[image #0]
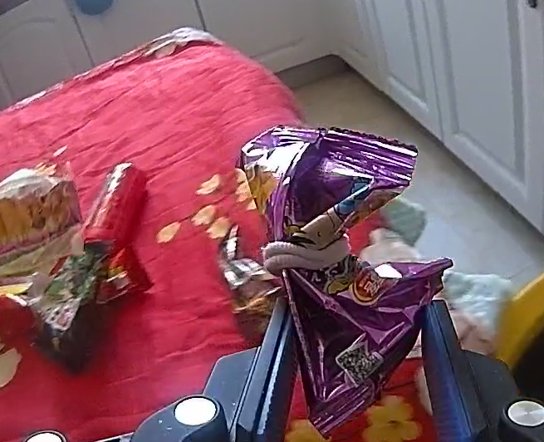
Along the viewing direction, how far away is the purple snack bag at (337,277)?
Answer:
Around 12.0 centimetres
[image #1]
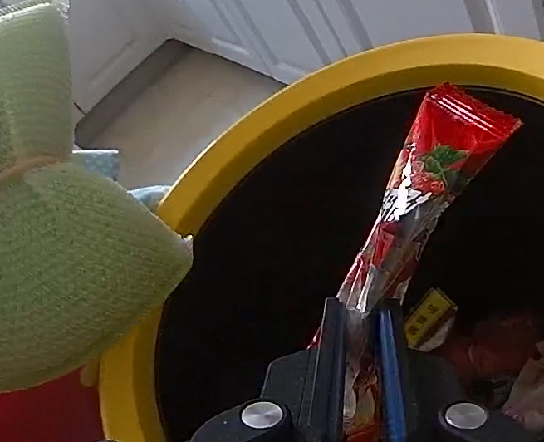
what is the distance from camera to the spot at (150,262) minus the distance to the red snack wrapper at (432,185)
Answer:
Around 5.5 centimetres
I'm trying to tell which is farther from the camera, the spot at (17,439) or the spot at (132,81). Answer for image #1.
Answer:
The spot at (132,81)
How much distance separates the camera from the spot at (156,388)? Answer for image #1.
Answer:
Around 23.5 centimetres
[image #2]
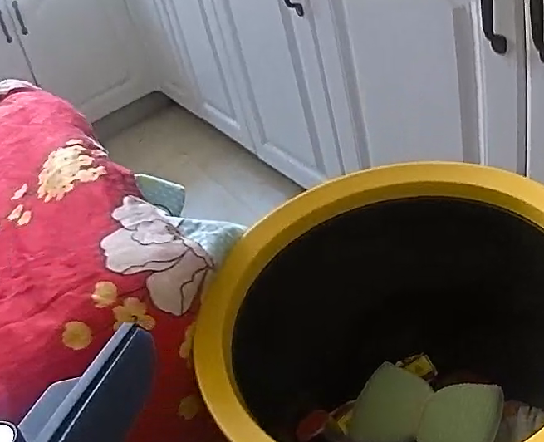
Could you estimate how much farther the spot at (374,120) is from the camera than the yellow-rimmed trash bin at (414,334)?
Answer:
Around 30.6 centimetres
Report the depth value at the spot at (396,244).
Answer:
Around 41.4 centimetres
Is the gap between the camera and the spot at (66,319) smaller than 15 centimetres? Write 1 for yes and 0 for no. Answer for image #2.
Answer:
0
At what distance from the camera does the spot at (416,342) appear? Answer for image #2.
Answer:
Around 46.4 centimetres
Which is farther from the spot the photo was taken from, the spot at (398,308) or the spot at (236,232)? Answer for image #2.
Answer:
The spot at (398,308)
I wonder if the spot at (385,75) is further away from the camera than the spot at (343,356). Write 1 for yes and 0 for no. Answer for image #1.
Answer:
1
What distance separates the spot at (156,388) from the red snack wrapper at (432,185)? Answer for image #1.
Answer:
Around 17.9 centimetres
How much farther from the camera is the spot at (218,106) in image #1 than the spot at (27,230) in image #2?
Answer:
105.1 centimetres
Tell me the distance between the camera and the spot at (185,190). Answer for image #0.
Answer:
Around 37.0 centimetres
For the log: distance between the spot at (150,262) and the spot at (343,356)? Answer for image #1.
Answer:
Around 8.9 centimetres
